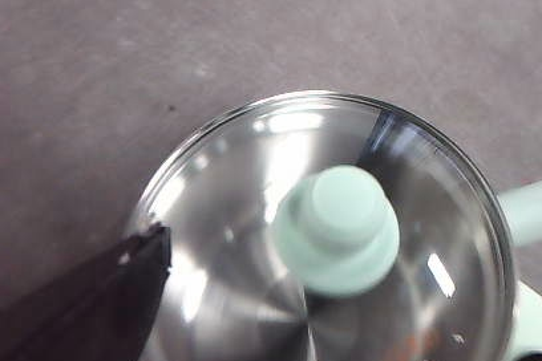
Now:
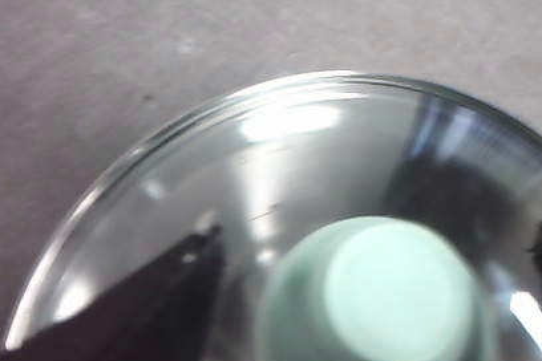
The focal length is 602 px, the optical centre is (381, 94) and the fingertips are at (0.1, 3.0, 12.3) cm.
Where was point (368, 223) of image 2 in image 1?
[336, 166]
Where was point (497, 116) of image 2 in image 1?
[426, 126]
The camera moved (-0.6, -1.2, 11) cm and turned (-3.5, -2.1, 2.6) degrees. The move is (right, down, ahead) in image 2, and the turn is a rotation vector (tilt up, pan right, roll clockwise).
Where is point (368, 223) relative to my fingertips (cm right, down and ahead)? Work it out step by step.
Match in image 1: (336, 166)
Lens distortion: small
With the camera's turn undone = (336, 166) rotated by (3.5, 2.1, -2.6) degrees = (361, 130)
Parallax in y = 130 - 223 = -93 px
Pixels from centre = 130 - 94 = 36 px
Depth = (focal length · move down - pixels from centre · move ahead) / parallax = (602 · (-1.2) - 36 · 11) / (-93) = (-722.4 - 396) / (-93) = -1118.4 / (-93) = 12.0 cm
Right of the camera = (x - centre x) · depth / focal length = (368 - 381) · 12.0 / 602 = -0.3 cm
Down from the camera = (y - centre y) · depth / focal length = (223 - 94) · 12.0 / 602 = 2.6 cm
From the fingertips = (right, down, depth) - fingertips = (-0.3, 2.6, 12.0) - (0.1, 3.0, 12.3) = (-0.4, -0.4, -0.3) cm
Between the fingers? yes
